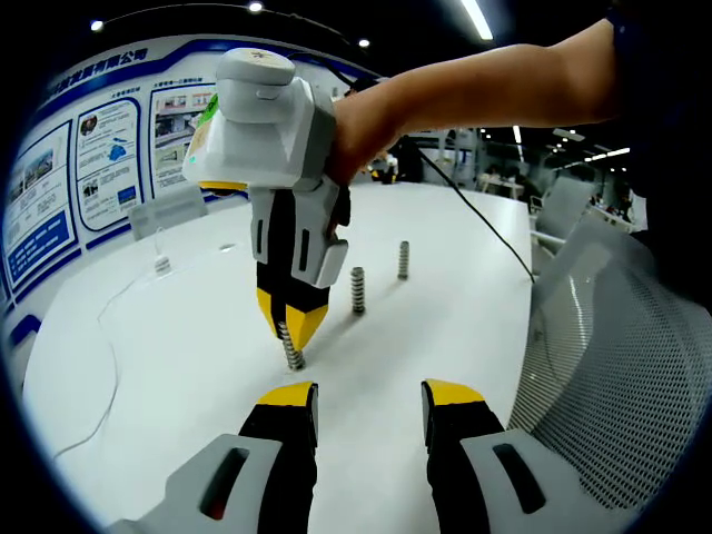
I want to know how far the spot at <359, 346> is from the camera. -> Around 23.2 cm.
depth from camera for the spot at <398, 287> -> Around 33.4 cm.
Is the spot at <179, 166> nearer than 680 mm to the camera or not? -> No.
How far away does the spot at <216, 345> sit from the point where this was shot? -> Around 21.8 cm.
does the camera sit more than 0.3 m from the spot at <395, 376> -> No.
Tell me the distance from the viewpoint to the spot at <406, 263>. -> Around 33.9 cm.
